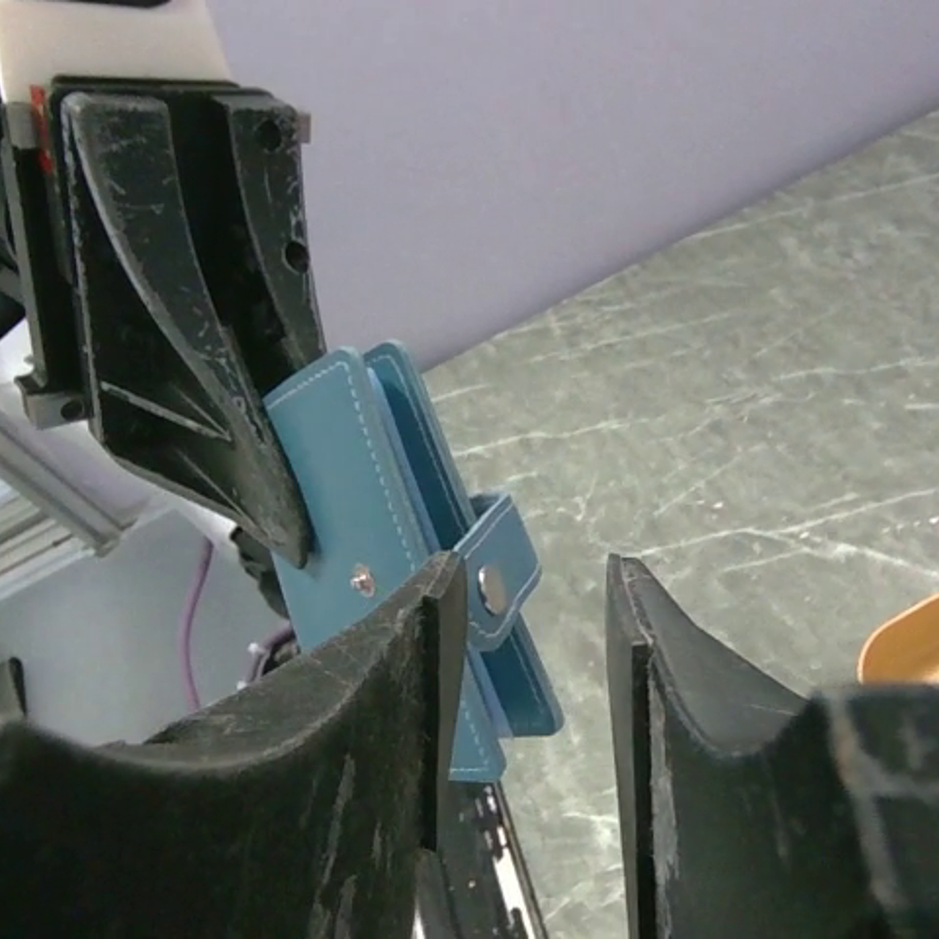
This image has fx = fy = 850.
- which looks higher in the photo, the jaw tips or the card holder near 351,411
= the card holder near 351,411
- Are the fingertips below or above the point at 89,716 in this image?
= above
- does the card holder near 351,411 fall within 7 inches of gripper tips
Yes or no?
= yes
